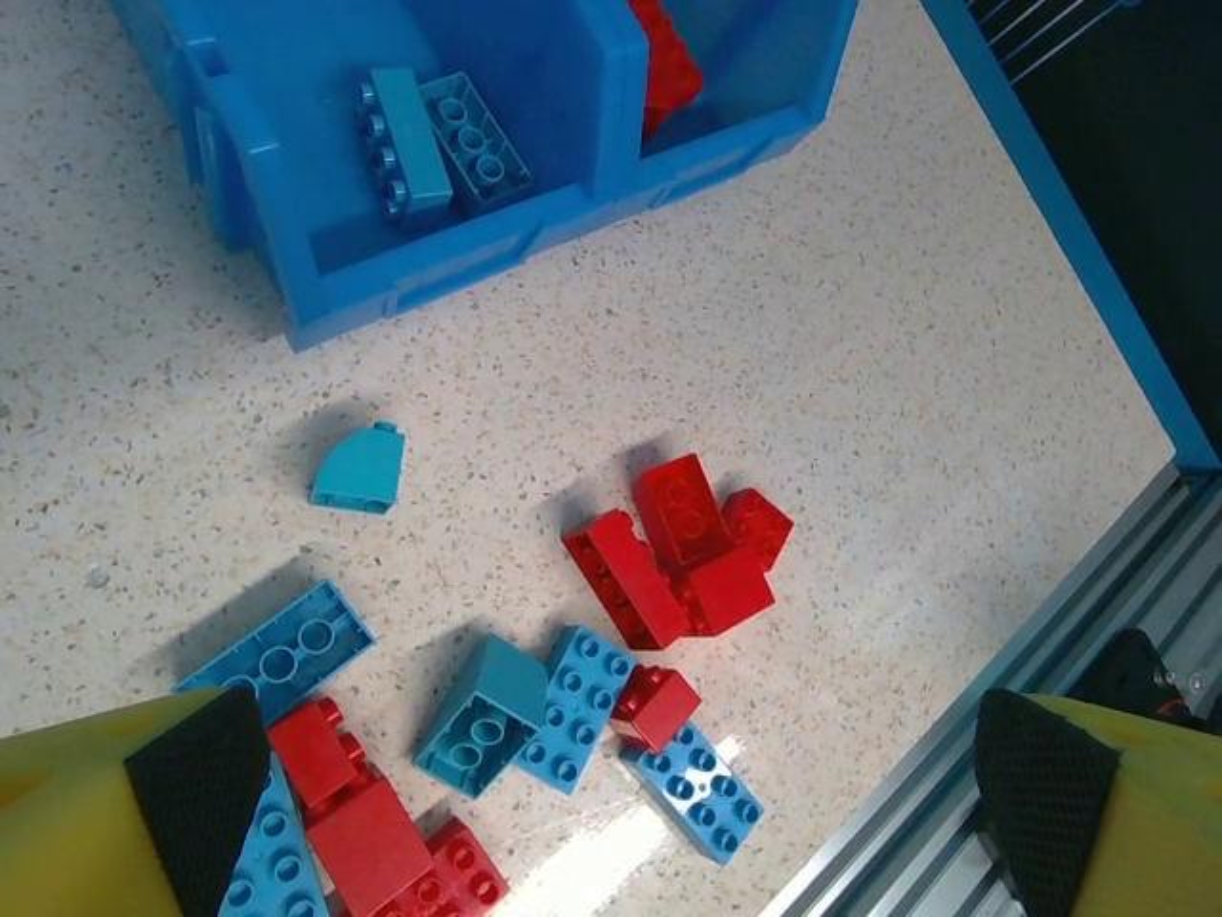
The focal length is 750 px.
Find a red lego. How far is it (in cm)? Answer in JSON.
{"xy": [659, 702], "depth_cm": 32.1}
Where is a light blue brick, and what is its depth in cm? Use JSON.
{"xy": [587, 669], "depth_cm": 32.4}
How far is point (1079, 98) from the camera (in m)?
0.577
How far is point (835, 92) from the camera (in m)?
0.504
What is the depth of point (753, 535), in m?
0.371
